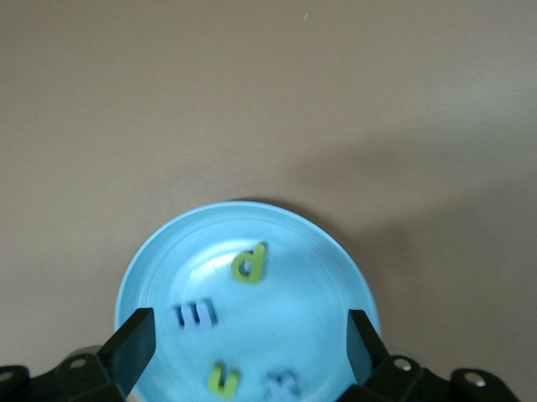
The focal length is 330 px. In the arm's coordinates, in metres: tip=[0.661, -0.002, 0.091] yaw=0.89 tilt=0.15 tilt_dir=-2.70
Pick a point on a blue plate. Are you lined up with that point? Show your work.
Blue plate: pixel (310, 284)
Going straight down, the gripper lands at: (273, 280)
Gap right in the picture ≈ 0.029 m
Gap up in the picture ≈ -0.002 m
Picture right, in the arm's axes = (cos(yaw), sin(yaw)) = (cos(0.89), sin(0.89)) = (0.629, 0.777)
Picture up, in the arm's axes = (-sin(yaw), cos(yaw)) = (-0.777, 0.629)
Move = gap right × picture right + gap up × picture up = 0.029 × (0.629, 0.777) + (-0.002) × (-0.777, 0.629) = (0.020, 0.021) m
Goal = tip + move = (0.661, -0.002) + (0.020, 0.021) = (0.681, 0.019) m
Length of the move = √(0.020² + 0.021²) = 0.029 m
Lined up (within 0.02 m)? 0.029 ≥ 0.02, so no
